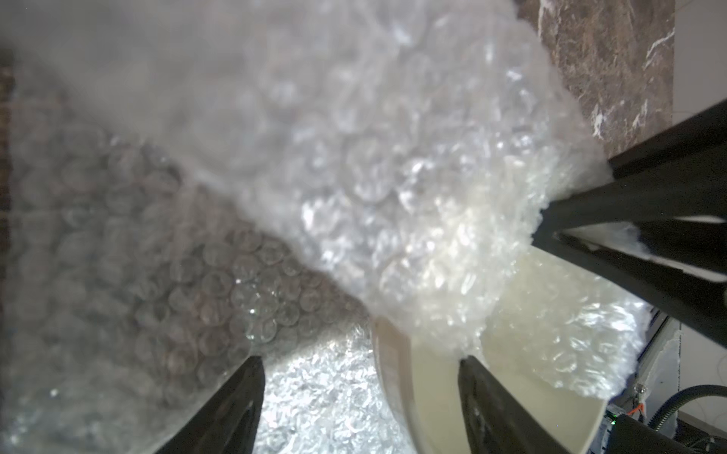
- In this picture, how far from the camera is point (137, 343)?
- 8.9 centimetres
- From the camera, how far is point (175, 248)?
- 9.2 centimetres
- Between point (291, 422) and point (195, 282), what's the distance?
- 7.5 centimetres
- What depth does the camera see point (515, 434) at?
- 6.2 centimetres
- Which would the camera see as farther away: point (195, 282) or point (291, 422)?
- point (291, 422)
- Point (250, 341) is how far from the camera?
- 10.6 centimetres
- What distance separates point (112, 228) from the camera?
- 8.3 centimetres
